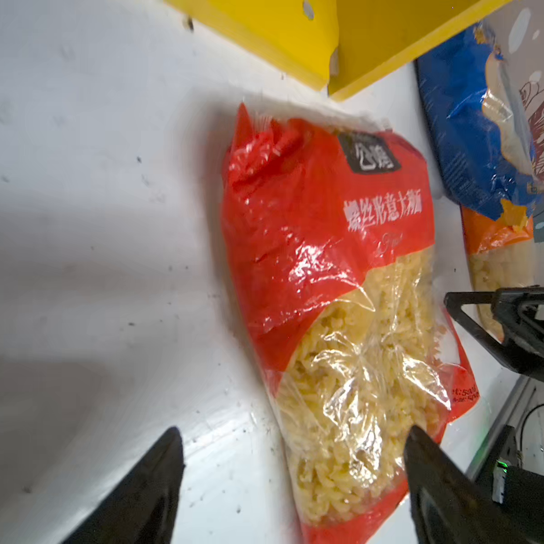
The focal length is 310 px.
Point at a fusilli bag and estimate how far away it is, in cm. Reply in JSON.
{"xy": [328, 202], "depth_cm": 13.5}
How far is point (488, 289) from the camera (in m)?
0.381
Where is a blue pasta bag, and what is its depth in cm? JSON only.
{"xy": [473, 106], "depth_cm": 28.6}
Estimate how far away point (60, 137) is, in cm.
10.5
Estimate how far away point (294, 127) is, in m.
0.136
